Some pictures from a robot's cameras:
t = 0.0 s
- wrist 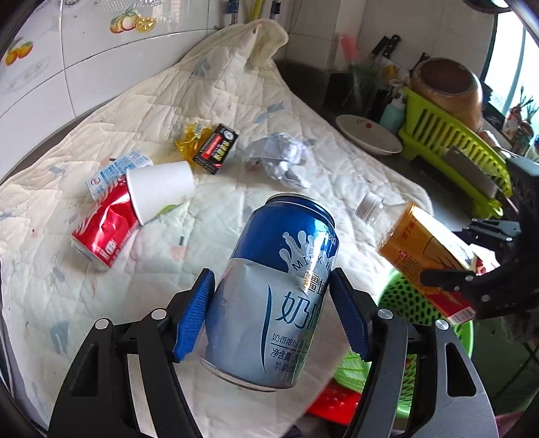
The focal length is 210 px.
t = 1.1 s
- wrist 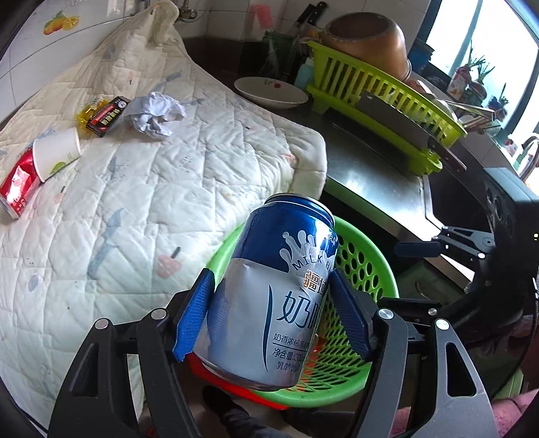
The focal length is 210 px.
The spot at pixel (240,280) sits 3.9 in from the camera.
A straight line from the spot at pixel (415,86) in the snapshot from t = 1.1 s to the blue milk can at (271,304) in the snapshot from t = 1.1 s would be 21.9 in long.
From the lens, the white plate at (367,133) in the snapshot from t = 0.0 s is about 19.7 in away.
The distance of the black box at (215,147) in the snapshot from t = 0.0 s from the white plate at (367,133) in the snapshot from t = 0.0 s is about 16.3 in.
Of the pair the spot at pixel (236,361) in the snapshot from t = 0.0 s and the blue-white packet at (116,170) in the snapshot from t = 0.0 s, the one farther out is the blue-white packet at (116,170) in the snapshot from t = 0.0 s.
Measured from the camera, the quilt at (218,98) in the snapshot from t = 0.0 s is 13.7 in away.
